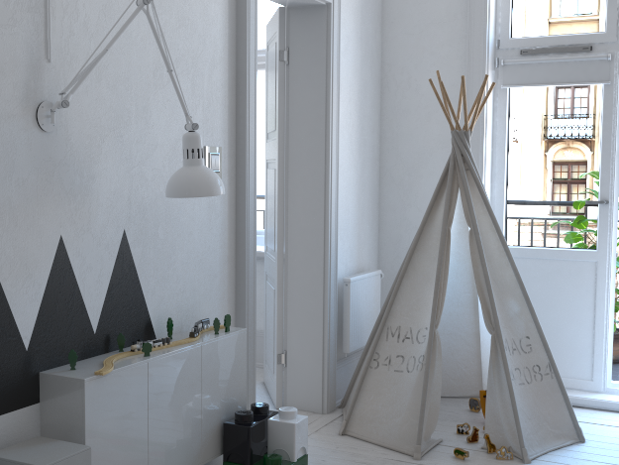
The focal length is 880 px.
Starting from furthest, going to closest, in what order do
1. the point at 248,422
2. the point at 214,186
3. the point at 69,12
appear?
the point at 248,422
the point at 214,186
the point at 69,12

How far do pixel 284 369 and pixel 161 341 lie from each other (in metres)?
1.65

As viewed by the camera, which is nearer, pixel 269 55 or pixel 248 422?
pixel 248 422

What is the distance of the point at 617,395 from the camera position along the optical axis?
4771 mm

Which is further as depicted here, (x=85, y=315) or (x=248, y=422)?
(x=248, y=422)

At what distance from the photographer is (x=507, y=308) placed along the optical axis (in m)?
4.14

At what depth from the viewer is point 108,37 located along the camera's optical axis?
287 centimetres

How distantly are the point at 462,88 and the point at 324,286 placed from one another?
1190 mm

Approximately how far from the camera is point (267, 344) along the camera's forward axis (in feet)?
16.2

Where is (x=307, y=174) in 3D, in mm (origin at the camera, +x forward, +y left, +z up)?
(4443, 11, 295)

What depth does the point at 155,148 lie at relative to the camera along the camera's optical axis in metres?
3.13

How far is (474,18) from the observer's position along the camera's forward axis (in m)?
4.83

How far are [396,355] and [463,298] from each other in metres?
0.64

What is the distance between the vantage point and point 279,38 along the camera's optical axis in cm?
443

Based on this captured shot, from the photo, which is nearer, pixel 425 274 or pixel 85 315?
pixel 85 315

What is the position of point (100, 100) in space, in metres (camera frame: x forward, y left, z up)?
(2.84, 0.68, 0.43)

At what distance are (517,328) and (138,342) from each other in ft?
6.42

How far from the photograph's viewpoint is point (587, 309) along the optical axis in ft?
15.8

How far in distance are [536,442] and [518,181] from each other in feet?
5.17

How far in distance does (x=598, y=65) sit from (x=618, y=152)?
0.47 m

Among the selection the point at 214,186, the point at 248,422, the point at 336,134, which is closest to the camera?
the point at 214,186

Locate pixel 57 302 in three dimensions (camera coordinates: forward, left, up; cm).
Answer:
(269, 78, -22)

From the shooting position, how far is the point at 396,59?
199 inches
